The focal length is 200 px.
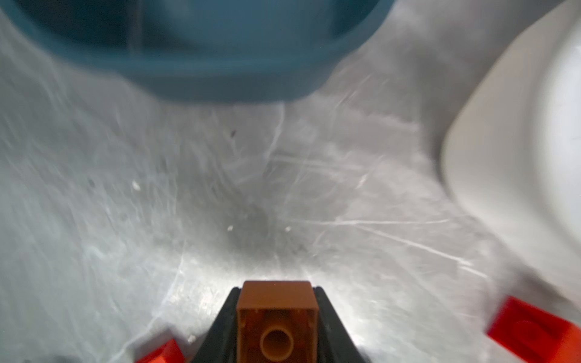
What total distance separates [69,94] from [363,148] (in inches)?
8.25

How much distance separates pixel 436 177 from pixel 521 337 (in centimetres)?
10.3

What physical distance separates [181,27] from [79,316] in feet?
0.640

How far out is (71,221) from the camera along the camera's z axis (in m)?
0.138

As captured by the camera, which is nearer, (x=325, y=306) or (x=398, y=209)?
(x=325, y=306)

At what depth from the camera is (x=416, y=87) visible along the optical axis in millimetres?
145

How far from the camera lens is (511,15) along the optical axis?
0.146m

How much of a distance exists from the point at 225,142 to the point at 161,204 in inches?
2.35

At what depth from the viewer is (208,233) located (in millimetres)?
139

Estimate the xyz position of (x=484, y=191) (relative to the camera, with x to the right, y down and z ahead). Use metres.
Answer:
(0.110, 0.005, 0.109)

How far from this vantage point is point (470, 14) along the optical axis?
0.480ft

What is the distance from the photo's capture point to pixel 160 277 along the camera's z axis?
0.137m

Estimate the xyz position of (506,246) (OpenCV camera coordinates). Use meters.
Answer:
(0.159, 0.042, 0.142)

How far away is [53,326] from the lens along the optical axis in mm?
135

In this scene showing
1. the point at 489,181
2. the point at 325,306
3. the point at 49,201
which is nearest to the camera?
the point at 325,306

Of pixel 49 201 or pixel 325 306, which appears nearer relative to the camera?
pixel 325 306

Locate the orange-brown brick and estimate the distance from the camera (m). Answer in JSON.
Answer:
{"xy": [276, 314], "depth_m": 0.073}

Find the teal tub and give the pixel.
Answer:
(220, 63)

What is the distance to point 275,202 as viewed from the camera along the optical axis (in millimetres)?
141
